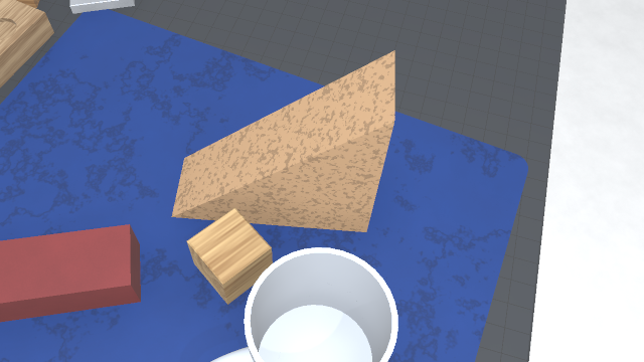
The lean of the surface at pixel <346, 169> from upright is 0 degrees.
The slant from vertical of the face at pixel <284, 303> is 0 degrees.
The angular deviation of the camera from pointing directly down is 31 degrees.
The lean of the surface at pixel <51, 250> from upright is 90 degrees.
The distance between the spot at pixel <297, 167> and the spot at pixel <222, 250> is 0.069 meters.
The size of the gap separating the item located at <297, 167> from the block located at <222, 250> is 0.007 meters.
